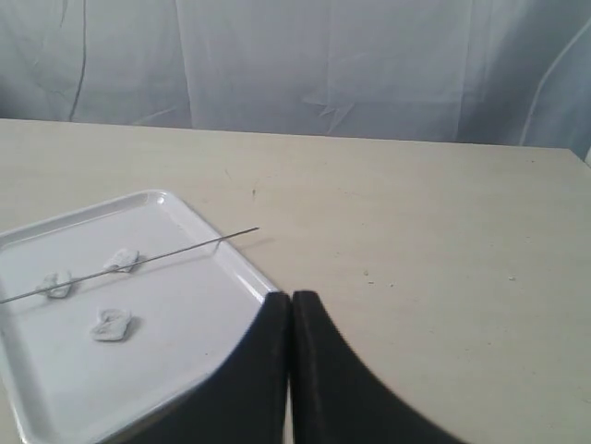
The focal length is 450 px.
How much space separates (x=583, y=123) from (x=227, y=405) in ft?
2.866

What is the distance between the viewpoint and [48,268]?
1.343ft

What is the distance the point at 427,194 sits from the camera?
54.5 cm

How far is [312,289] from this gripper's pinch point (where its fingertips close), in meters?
0.283

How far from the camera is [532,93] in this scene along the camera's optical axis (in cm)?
75.2

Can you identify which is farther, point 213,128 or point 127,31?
point 213,128

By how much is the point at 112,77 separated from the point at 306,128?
0.359 metres

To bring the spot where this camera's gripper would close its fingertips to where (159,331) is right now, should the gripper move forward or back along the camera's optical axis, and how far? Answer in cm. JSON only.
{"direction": "forward", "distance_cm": 23.0}

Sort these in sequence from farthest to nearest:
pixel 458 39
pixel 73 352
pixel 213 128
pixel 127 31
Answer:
pixel 213 128
pixel 127 31
pixel 458 39
pixel 73 352

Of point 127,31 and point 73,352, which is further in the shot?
point 127,31

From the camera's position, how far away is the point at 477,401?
309mm

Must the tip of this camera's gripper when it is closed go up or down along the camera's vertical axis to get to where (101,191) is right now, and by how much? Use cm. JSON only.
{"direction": "up", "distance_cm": 4.4}

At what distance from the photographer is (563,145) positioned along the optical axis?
794mm

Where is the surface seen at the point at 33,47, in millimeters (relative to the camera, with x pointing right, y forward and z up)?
(-456, 805, 271)

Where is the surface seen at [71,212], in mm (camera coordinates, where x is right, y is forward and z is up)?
(-229, 473, -10)

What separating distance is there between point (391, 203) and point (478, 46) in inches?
14.26

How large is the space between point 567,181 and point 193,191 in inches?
18.31

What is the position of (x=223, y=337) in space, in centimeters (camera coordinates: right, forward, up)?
(-5.3, 34.8, -10.2)

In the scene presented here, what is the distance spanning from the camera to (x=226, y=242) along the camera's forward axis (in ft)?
1.431

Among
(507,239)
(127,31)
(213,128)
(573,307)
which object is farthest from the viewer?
(213,128)

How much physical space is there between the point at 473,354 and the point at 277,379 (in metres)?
0.311

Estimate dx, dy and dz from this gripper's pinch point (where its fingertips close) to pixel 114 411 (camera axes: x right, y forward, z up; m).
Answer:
(-0.115, 0.175, -0.102)

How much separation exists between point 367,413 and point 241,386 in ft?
0.067

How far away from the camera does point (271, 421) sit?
6.4 cm

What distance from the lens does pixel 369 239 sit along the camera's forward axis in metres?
0.466

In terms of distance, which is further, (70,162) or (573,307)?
(70,162)

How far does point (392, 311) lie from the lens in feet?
1.243
